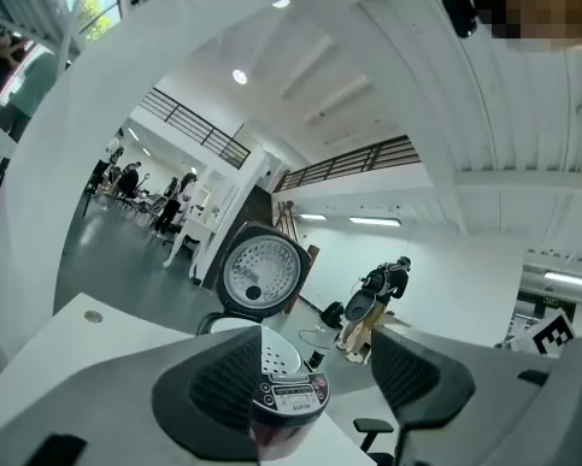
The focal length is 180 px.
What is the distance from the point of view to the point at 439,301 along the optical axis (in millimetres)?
2125

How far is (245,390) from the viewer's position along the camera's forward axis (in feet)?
0.22

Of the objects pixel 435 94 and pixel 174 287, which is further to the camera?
pixel 174 287

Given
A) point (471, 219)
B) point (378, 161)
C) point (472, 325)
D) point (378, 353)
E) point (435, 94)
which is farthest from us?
point (378, 161)

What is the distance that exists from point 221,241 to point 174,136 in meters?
4.62

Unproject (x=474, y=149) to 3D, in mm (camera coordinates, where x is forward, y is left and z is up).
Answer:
(1203, -1809, 886)

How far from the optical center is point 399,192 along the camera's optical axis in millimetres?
2337

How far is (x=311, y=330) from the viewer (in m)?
2.76

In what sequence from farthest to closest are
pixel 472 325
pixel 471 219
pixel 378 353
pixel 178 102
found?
pixel 178 102 > pixel 471 219 > pixel 472 325 > pixel 378 353

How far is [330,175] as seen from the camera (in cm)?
423.6

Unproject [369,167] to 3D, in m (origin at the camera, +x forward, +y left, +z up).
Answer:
(3.159, -1.463, 1.264)

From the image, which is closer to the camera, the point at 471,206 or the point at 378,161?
the point at 471,206

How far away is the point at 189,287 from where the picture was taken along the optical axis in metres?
2.26

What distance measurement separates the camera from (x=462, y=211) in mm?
1802

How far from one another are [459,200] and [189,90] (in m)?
7.25

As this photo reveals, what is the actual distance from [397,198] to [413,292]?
63.25 inches

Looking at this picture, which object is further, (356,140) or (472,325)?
(356,140)

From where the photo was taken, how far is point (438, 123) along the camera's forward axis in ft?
3.98

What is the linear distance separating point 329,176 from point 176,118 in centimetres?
501.0

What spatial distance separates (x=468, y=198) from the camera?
1683 mm

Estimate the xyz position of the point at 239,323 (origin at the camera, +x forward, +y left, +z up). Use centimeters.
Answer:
(47.8, 15.1, -25.2)

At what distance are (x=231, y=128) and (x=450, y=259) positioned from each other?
6.86m

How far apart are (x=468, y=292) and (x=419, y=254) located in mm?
1048
